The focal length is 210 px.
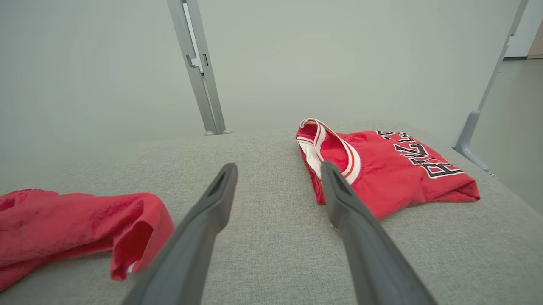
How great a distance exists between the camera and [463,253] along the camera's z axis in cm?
20.1

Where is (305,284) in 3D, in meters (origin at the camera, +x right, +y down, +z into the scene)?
(0.032, 0.122, 0.191)

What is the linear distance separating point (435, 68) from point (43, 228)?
98.0 centimetres

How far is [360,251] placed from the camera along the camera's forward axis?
0.066m

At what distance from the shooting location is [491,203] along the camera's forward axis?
250 mm

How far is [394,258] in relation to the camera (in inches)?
2.41

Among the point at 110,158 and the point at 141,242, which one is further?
the point at 110,158

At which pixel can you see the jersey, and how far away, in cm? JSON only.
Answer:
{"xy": [394, 173], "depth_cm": 27.0}

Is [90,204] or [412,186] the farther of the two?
[412,186]

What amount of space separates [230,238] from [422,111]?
2.768 feet

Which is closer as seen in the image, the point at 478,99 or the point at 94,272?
the point at 94,272

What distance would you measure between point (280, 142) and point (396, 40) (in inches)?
21.24

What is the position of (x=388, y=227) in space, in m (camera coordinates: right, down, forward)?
(0.131, 0.084, 0.231)

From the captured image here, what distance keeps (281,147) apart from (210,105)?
0.439 m

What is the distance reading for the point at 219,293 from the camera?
0.625 ft

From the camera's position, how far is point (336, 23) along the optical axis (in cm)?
60.6

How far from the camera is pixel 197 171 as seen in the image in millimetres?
342

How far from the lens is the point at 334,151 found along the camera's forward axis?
316 mm
